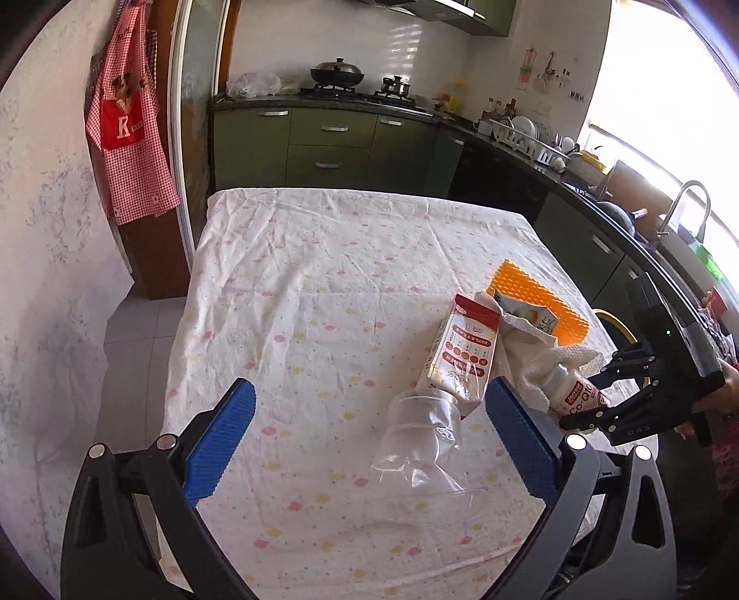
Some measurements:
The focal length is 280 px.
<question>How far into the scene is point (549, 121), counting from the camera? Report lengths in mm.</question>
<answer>1176 mm</answer>
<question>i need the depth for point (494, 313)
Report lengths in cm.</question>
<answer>26.5 cm</answer>
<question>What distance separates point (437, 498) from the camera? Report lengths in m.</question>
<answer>0.168 m</answer>
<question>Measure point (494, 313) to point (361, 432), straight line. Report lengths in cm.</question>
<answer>17.1 cm</answer>
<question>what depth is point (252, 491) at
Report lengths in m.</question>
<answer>0.150 m</answer>
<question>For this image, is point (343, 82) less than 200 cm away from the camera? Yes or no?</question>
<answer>yes</answer>
